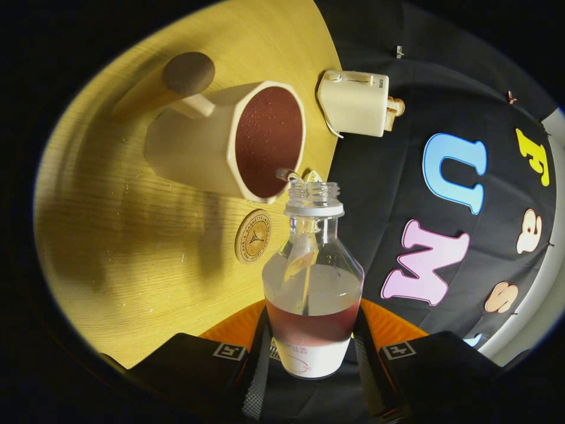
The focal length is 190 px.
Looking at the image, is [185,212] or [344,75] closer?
[185,212]

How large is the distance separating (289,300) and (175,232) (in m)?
0.13

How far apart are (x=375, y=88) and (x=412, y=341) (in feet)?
1.45

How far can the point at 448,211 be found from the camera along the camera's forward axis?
1.615ft

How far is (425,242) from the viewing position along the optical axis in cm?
52.7

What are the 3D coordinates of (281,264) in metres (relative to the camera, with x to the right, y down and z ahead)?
(-0.001, 0.031, 0.098)

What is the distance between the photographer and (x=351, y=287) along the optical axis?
87 mm

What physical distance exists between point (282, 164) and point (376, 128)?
0.40 m

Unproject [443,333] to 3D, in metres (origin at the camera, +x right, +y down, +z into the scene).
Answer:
(0.073, 0.067, 0.048)

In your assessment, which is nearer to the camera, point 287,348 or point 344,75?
point 287,348

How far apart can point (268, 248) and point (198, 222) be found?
0.17m

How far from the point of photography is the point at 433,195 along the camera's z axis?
1.690 ft

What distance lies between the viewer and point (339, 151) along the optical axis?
0.64m

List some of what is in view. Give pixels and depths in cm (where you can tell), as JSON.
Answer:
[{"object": "small cream plastic toaster", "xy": [354, 103], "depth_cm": 32.4}, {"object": "clear glass bottle", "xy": [312, 288]}, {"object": "pale wood-grain round tabletop", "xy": [129, 253]}, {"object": "cup", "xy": [229, 141], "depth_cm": 6.6}]

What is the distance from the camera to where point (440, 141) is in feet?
1.62

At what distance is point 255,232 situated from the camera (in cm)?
27.6

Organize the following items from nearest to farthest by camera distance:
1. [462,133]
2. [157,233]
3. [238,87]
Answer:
1. [238,87]
2. [157,233]
3. [462,133]

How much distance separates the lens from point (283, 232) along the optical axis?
0.37 meters
